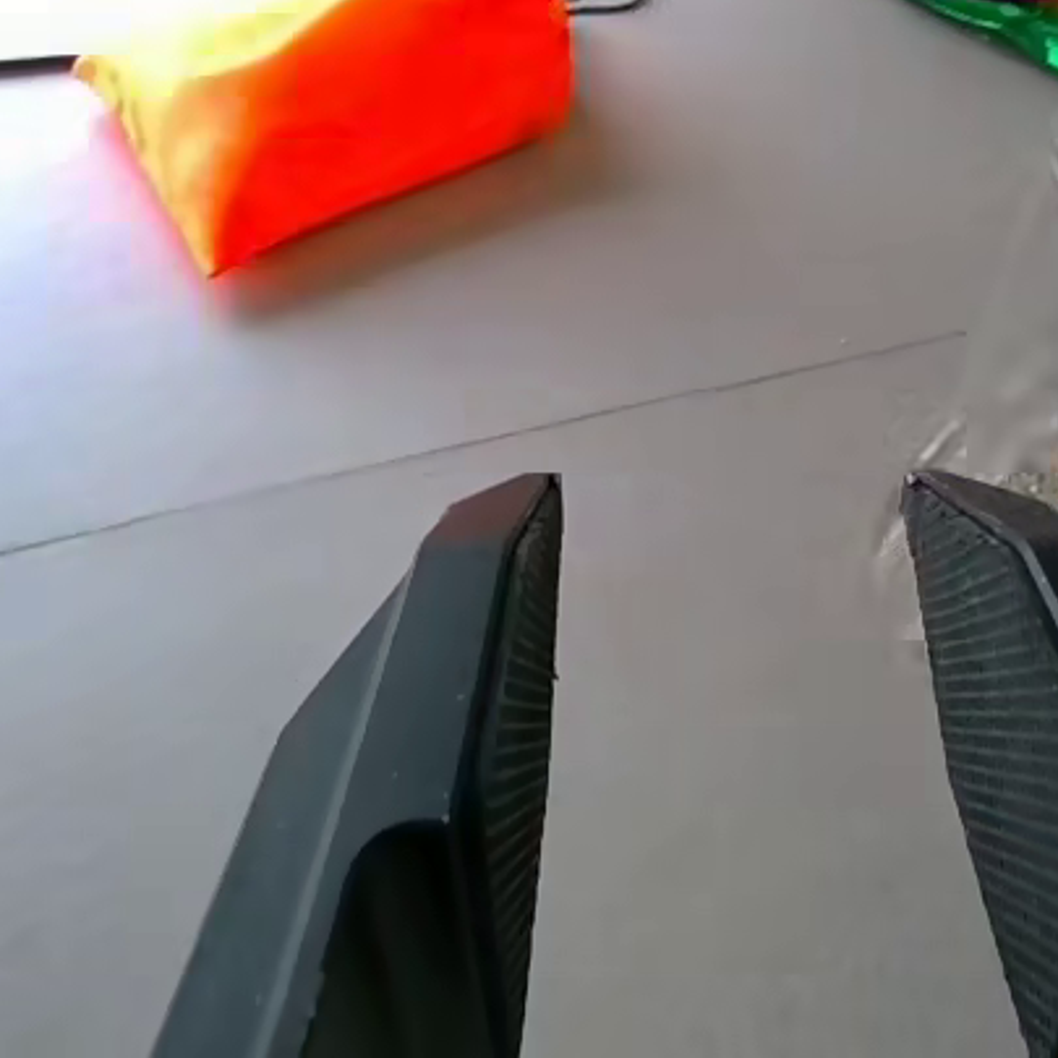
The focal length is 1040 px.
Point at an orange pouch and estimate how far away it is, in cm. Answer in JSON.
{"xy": [338, 97], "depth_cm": 33.7}
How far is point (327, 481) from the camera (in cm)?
28.2
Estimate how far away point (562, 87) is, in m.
0.383
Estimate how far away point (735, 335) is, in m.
0.332
